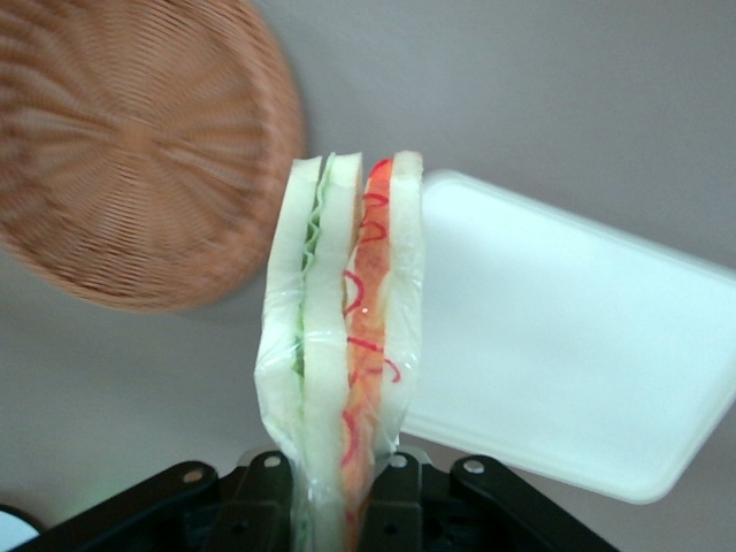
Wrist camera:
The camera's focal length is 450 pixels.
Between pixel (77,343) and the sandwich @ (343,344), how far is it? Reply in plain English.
Taking depth into account, the sandwich @ (343,344) and pixel (77,343) are 464 millimeters apart.

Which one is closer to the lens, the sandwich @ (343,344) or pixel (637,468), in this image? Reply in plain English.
Of pixel (637,468) and the sandwich @ (343,344), the one nearer the lens is the sandwich @ (343,344).

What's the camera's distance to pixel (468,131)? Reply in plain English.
The camera sees pixel (468,131) at a depth of 388 millimeters.

